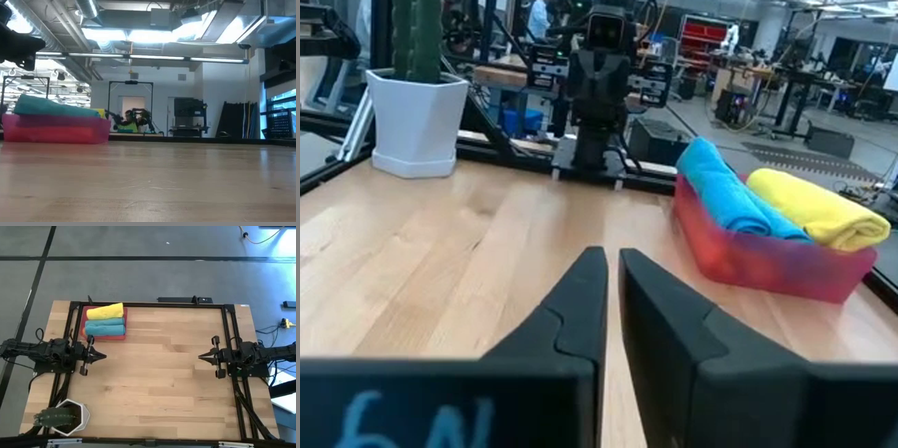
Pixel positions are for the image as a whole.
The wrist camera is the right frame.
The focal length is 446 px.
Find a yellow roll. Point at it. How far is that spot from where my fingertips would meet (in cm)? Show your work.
Where the fingertips would meet: pixel (607, 278), depth ~ 10.9 cm
Yellow roll: pixel (825, 211), depth ~ 53.5 cm
Forward = object depth - fingertip depth = 53.5 - 10.9 = 42.6 cm
Right of the fingertips ~ 30.7 cm
Down from the fingertips ~ -0.7 cm
Straight-line distance = sqrt(forward**2 + right**2 + down**2) = sqrt(42.6**2 + 30.7**2 + (-0.7)**2) = 52.5 cm
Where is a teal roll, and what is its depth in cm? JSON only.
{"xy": [735, 190], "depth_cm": 53.3}
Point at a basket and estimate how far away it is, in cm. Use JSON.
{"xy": [768, 268], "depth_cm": 49.7}
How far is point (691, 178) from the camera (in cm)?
60.6
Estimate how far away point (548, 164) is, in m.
0.760
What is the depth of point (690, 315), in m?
0.071
